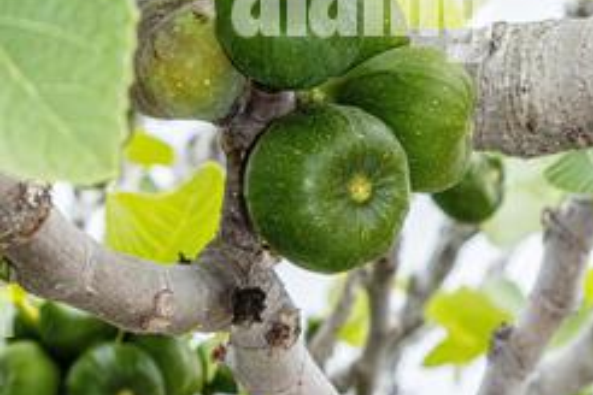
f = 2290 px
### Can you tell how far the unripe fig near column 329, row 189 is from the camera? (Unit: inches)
23.5in

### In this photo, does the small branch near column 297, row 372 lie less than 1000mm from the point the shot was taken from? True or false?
True

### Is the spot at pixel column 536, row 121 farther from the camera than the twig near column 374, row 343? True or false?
False

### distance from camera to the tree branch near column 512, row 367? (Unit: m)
0.889m

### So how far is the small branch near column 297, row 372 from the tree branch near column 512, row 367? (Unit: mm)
226mm

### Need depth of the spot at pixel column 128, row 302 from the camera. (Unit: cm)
59.9cm

